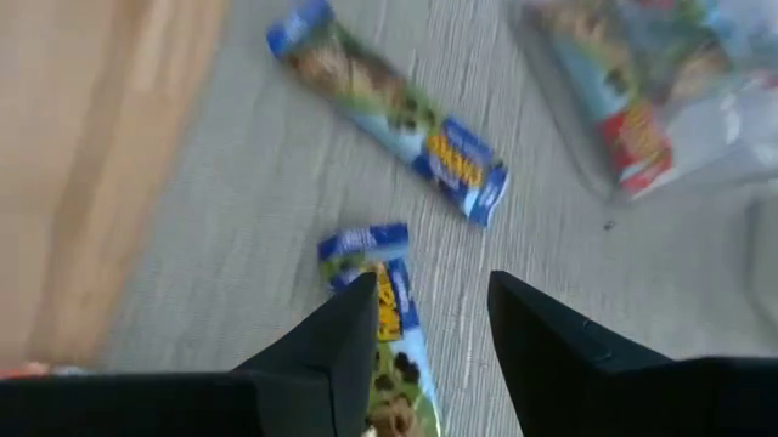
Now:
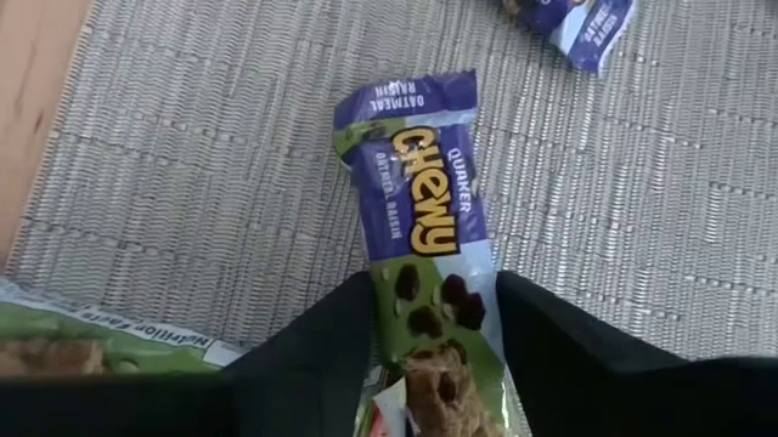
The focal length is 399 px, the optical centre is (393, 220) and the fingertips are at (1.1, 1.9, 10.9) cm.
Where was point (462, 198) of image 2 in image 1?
[403, 304]
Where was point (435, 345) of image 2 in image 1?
[391, 397]
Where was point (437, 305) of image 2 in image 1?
[391, 372]
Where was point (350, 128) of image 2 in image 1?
[330, 259]
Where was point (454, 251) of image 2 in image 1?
[399, 338]
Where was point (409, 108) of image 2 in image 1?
[367, 247]
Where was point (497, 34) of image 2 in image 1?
[426, 200]
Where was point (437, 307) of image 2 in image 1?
[391, 374]
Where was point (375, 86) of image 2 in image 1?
[346, 233]
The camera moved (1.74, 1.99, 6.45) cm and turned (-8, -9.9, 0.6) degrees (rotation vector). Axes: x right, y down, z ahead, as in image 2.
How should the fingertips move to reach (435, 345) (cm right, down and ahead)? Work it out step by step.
In image 1: (391, 397)
Lens distortion: small
Corrected for the turn = (391, 397) rotated by (8, 9.9, -0.6) degrees = (461, 335)
Shift in x = 461 − 435 = 26 px
Pixels from centre = 461 − 393 = 68 px
Depth = (focal length × move right − pixels from centre × move ahead) ÷ shift = (399 × 1.74 − 68 × 6.45) ÷ 26 = (694.26 − 438.6) ÷ 26 = 255.66 ÷ 26 = 9.8 cm
Right of the camera = (x − centre x) × depth ÷ focal length = (435 − 393) × 9.8 ÷ 399 = 1.0 cm
Down from the camera = (y − centre y) × depth ÷ focal length = (345 − 220) × 9.8 ÷ 399 = 3.1 cm
From the fingertips = (right, down, depth) − fingertips = (1.0, 3.1, 9.8) − (1.1, 1.9, 10.9) = (-0.1, 1.2, -1.1) cm
Between the fingers? yes
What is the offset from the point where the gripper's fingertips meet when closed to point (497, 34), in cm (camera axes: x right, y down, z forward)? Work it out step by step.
In image 1: (426, 200)
Lens distortion: small
Corrected for the turn = (426, 200) rotated by (8, 9.9, -0.6) degrees = (498, 141)
Shift in y = 141 − 34 = 107 px
Pixels from centre = 141 − 220 = -79 px
Depth = (focal length × move down − pixels from centre × move ahead) ÷ shift = (399 × 1.99 − (-79) × 6.45) ÷ 107 = (794.01 − (-509.55)) ÷ 107 = 1303.56 ÷ 107 = 12.2 cm
Right of the camera = (x − centre x) × depth ÷ focal length = (497 − 393) × 12.2 ÷ 399 = 3.2 cm
Down from the camera = (y − centre y) × depth ÷ focal length = (34 − 220) × 12.2 ÷ 399 = -5.7 cm
From the fingertips = (right, down, depth) − fingertips = (3.2, -5.7, 12.2) − (1.1, 1.9, 10.9) = (2.1, -7.6, 1.3) cm
Between the fingers? no
